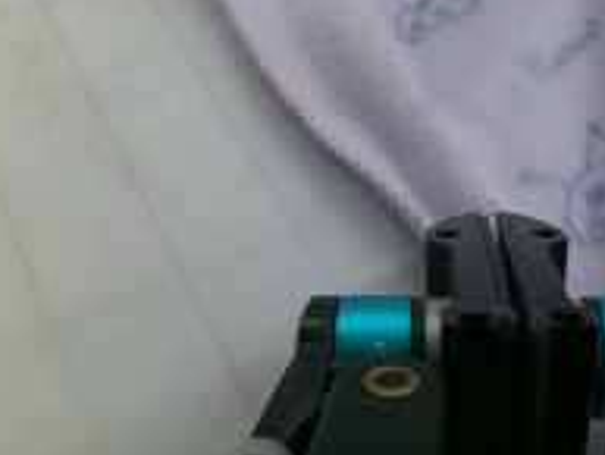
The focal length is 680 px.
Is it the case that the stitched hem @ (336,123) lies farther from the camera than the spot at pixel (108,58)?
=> nope
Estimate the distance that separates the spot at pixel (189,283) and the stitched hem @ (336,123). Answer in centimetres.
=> roughly 4 cm
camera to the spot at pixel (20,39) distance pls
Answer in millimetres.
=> roughly 144 mm
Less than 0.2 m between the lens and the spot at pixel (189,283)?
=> yep
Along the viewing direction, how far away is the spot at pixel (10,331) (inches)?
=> roughly 4 in
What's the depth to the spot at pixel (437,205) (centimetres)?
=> roughly 11 cm
